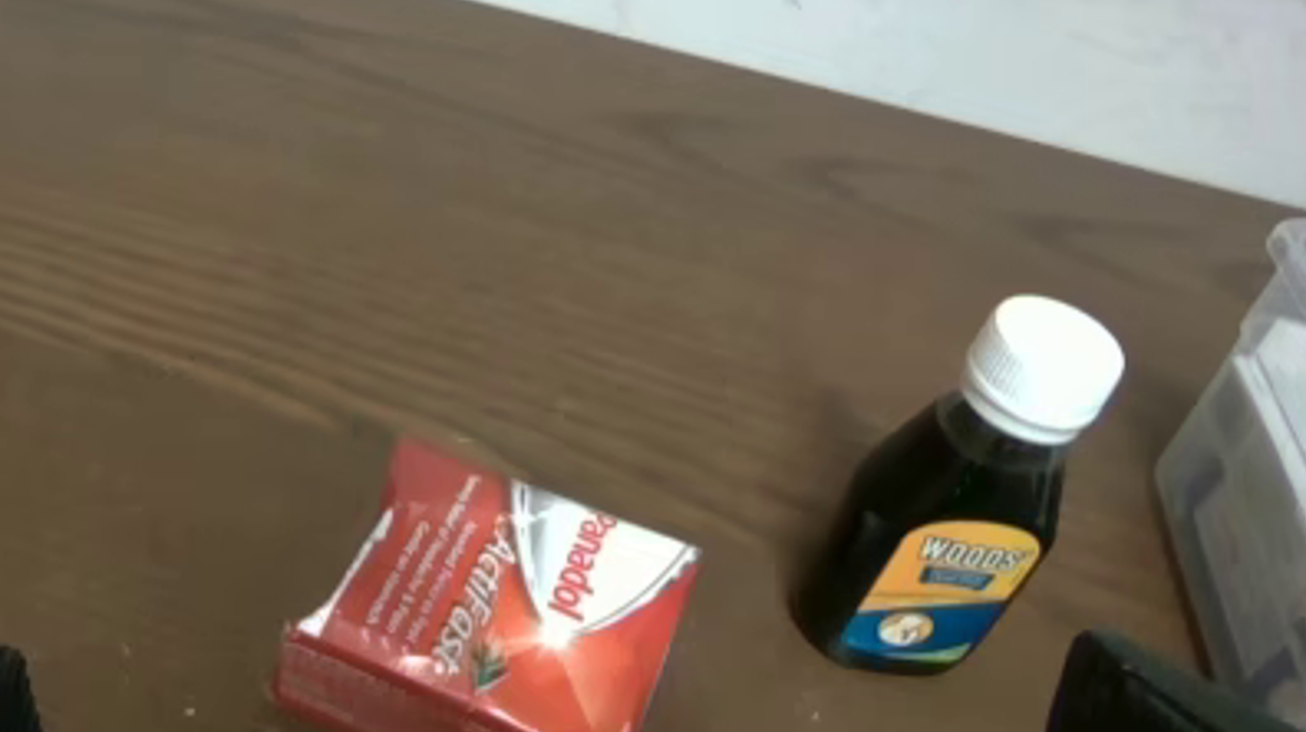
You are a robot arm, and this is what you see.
[request] If you pull the white cap at pixel (1043, 361) toward the centre of the photo, on which side of it are you, right or left?
[reply] left
[request] If this photo were cut into a left photo and a right photo, which one, right or left, would the small dark bottle at pixel (941, 542) mostly fit into?
[reply] right
[request] Could the robot's hand more easily wrap fully around the white cap at pixel (1043, 361) than around the red box at pixel (479, 654)?
[reply] yes
[request] If the white cap at pixel (1043, 361) rested centered on top of the red box at pixel (479, 654), would it hide the red box at pixel (479, 654) from a camera looking straight down?
[reply] no
